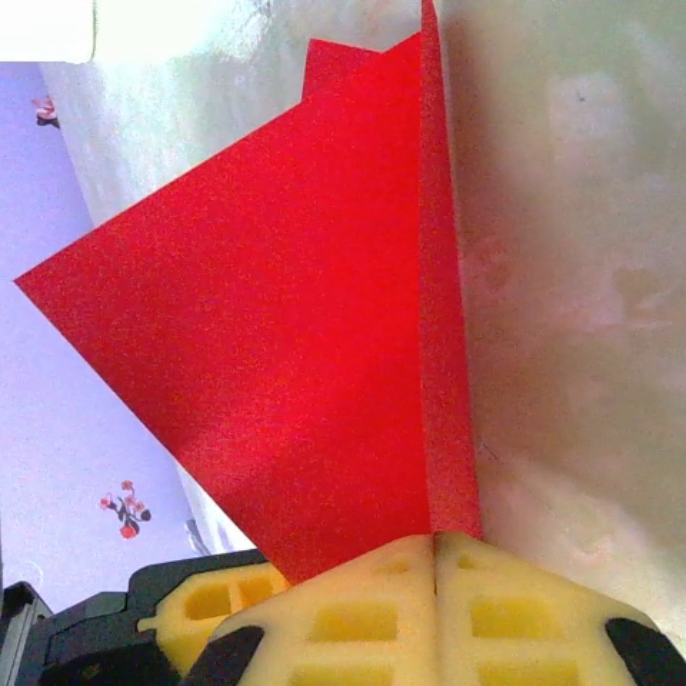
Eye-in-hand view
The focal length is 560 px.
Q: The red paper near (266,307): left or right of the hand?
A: left
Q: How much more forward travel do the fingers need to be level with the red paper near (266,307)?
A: about 25 mm
